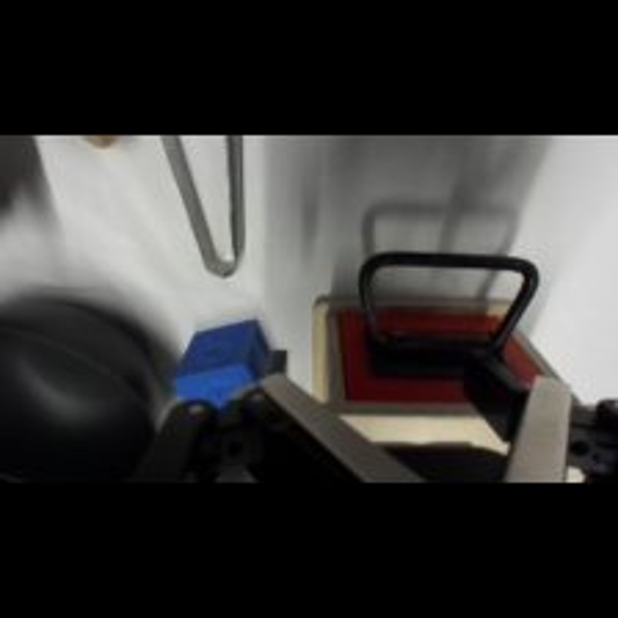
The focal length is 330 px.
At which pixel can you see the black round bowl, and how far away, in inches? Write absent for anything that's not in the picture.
x=70, y=393, 11.9 in

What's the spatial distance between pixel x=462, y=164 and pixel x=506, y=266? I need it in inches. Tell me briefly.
About 2.7 in apart.

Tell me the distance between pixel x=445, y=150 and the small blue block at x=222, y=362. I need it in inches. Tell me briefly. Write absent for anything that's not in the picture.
It comes to 7.7 in.

